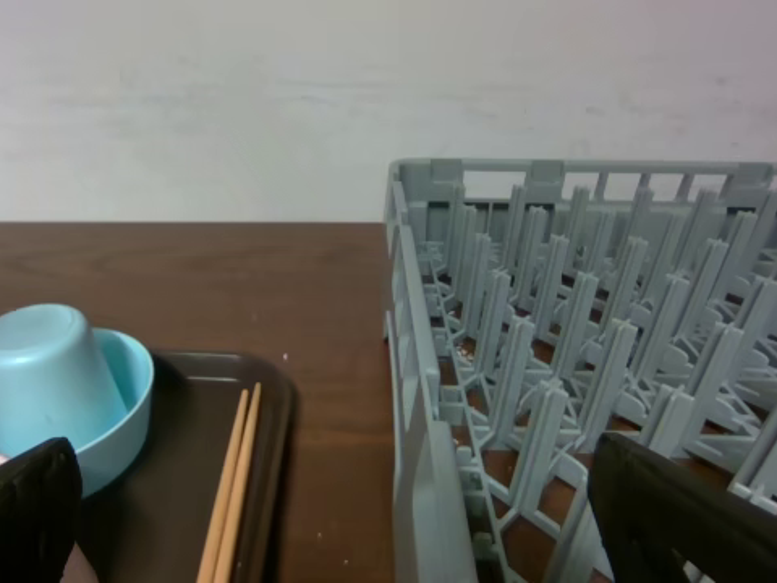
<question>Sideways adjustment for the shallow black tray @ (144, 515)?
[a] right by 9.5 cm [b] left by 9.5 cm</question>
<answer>b</answer>
